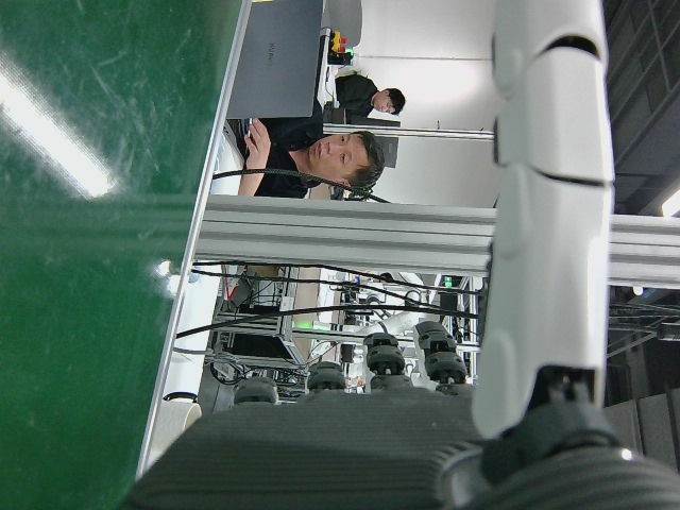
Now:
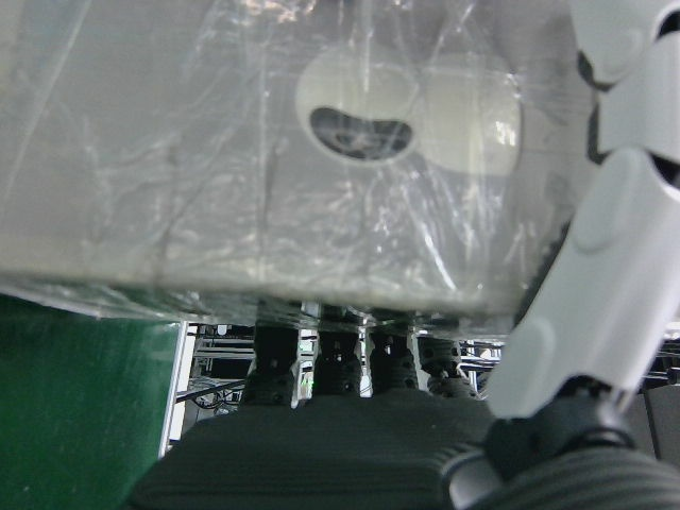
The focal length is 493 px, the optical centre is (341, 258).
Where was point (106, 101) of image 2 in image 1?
out of view
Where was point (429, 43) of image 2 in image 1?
out of view
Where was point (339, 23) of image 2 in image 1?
out of view
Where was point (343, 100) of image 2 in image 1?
out of view
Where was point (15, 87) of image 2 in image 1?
out of view
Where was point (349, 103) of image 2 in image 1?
out of view
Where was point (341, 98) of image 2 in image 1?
out of view
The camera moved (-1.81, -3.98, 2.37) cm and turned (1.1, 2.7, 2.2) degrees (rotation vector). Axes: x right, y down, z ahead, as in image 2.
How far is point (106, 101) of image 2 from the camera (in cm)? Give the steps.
Same point in image 1: out of view, so can't triangulate
Depth by eye ≈ 11.6 cm
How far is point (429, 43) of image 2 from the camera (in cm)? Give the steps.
Same point in image 1: out of view, so can't triangulate
Depth by eye ≈ 12.6 cm
